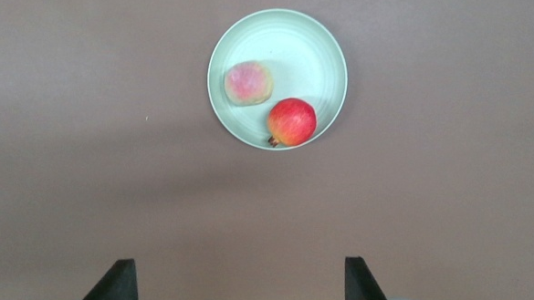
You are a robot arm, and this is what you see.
**how far is the fruit at 291,121 off the gripper line vertically in the hand cam
In mm, please. A rough figure will do.**
up: 38 mm

**Tool tip moves 200 mm along its heading. Still short of the fruit at 291,121 afterwards?**
yes

**Which way to the fruit at 291,121 from the tool tip, left or right?**
right

